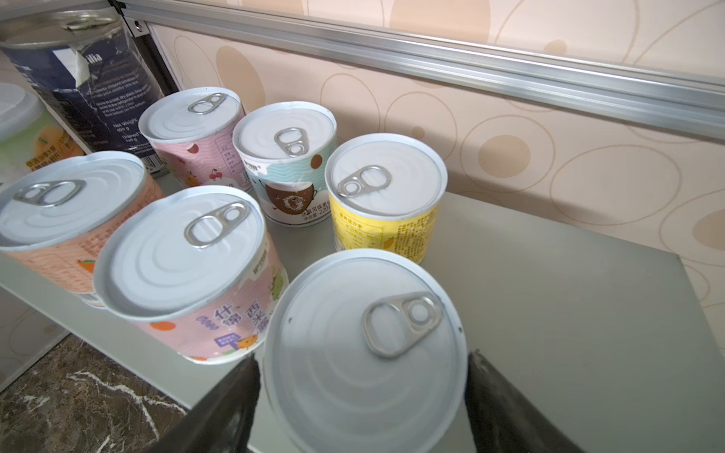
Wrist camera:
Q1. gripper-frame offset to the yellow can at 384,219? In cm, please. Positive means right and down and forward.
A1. 1.4, -2.8, 6.0

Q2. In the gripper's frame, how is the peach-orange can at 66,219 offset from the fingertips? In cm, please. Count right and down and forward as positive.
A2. -15.1, -3.1, 5.7

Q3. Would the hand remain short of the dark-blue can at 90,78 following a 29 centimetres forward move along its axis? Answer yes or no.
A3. No

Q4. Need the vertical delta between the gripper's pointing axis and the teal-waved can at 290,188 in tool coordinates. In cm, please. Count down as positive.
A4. -2.8

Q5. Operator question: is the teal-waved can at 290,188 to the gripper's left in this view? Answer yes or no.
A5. Yes

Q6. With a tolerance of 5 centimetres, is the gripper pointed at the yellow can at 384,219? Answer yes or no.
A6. Yes

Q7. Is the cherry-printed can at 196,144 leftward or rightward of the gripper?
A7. left

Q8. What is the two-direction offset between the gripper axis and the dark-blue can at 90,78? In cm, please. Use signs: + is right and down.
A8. -19.1, -9.3

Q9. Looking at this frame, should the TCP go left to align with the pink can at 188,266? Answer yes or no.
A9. Yes

